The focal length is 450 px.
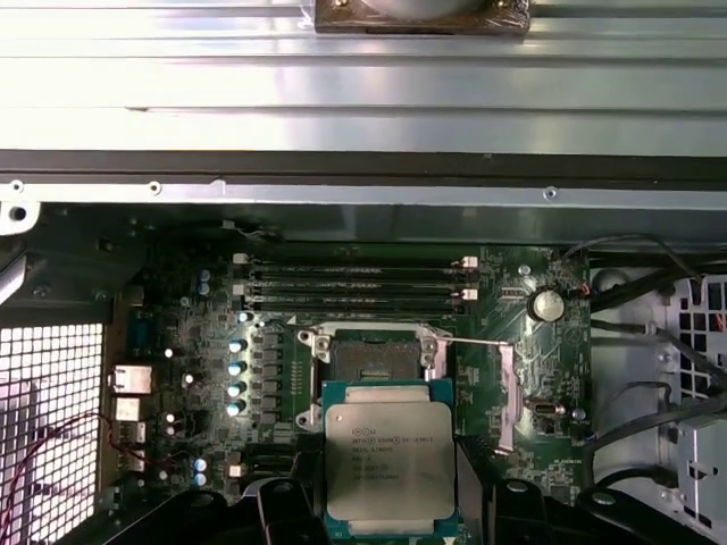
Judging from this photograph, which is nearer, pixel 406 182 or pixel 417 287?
pixel 406 182

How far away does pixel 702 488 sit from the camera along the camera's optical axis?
8.29 inches

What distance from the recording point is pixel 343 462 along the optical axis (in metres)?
0.15

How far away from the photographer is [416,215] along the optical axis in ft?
0.73

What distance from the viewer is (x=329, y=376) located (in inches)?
11.64

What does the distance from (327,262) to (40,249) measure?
0.16 meters

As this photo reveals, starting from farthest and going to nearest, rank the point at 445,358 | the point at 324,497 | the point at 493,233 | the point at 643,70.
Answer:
the point at 643,70 > the point at 445,358 > the point at 493,233 > the point at 324,497

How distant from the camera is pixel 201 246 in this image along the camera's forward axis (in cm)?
30.5

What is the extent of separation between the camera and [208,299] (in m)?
0.30

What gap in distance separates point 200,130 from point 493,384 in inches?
10.87

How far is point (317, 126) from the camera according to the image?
329 millimetres

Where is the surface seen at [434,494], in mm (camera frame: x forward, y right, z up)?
(147, 23, -71)

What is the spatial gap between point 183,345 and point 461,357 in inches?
7.36

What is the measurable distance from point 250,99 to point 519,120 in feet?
0.65

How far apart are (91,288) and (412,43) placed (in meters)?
0.27

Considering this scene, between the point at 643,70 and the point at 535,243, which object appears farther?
the point at 643,70

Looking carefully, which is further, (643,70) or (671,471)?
(643,70)

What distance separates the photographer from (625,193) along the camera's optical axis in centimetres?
15.3

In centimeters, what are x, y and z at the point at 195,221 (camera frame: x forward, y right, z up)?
(25.3, -9.4, 3.2)

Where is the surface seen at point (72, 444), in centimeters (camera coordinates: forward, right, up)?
(24.1, -15.8, -9.0)

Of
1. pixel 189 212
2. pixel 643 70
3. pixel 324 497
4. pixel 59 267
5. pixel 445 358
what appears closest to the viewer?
pixel 324 497

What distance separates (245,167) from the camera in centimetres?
15.6

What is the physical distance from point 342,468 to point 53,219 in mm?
151
